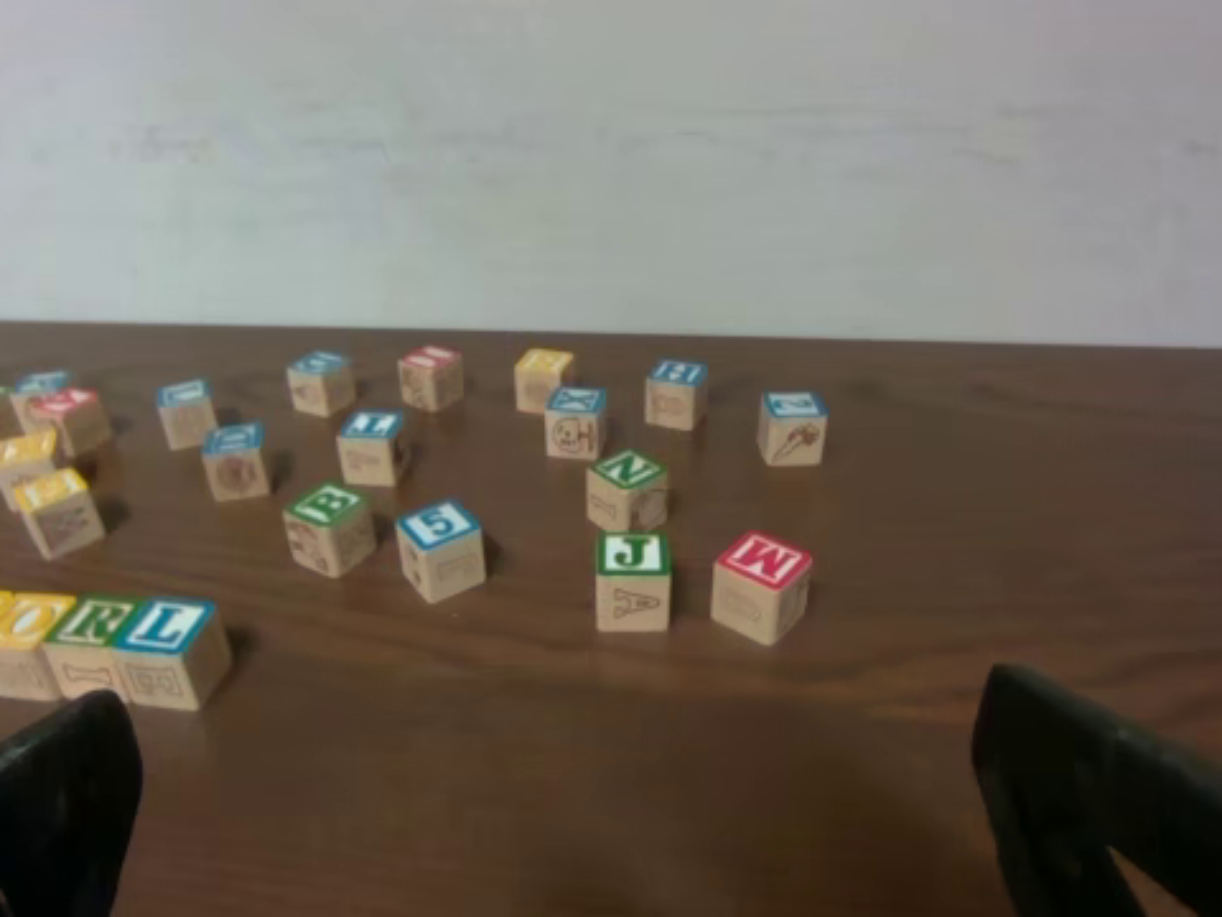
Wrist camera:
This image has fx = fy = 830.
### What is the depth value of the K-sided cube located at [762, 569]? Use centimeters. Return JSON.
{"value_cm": 33.5}

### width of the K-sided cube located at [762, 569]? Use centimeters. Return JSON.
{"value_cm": 4.0}

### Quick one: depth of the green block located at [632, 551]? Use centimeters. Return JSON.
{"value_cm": 34.7}

